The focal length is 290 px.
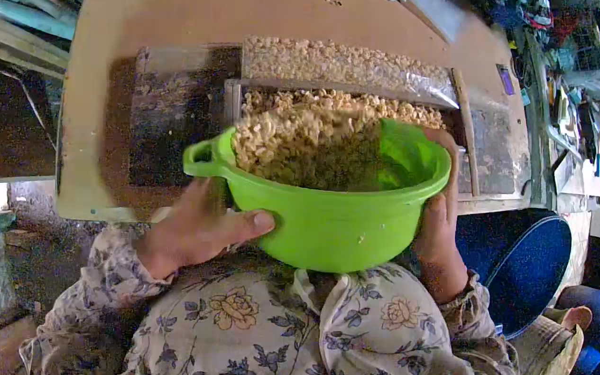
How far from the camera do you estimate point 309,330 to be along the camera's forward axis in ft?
0.60

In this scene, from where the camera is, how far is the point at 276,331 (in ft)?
0.59

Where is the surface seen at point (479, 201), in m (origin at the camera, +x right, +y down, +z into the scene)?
(0.394, 0.027, 0.549)

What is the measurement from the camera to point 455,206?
249mm

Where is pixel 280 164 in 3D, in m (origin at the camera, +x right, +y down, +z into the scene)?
(-0.020, -0.025, 0.306)

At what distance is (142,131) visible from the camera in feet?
1.24

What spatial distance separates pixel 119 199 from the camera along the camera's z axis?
391mm

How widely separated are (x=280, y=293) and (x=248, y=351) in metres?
0.05

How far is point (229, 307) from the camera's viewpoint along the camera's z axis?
19.4 centimetres

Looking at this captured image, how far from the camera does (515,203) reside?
0.55 meters

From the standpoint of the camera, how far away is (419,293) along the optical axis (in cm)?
22.8

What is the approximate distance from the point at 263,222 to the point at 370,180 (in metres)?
0.19

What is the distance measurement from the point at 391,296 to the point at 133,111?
0.41 m

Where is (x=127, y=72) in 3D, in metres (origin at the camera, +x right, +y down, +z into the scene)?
(-0.262, -0.185, 0.372)

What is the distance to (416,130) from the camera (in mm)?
285
